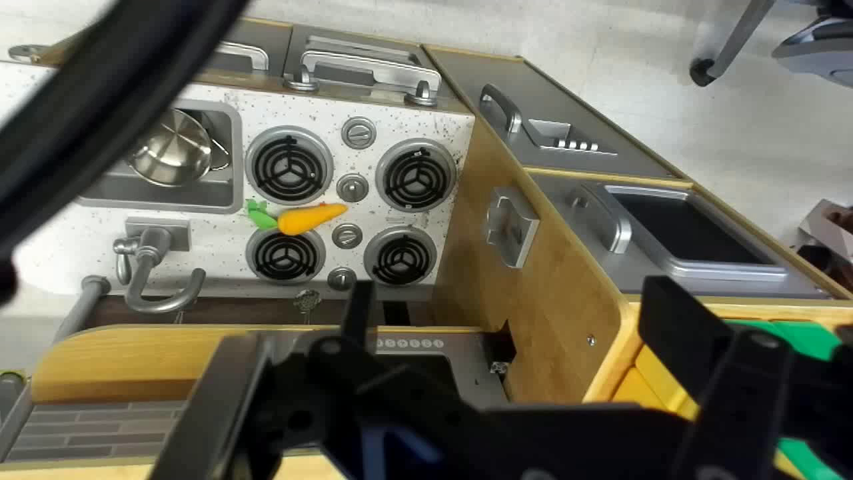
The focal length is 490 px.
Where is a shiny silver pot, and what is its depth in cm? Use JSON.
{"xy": [172, 150], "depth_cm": 73.6}
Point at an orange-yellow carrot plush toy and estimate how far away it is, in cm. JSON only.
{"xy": [311, 218], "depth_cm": 79.7}
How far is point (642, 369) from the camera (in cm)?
40.7
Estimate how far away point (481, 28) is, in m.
1.055
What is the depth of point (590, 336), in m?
0.433
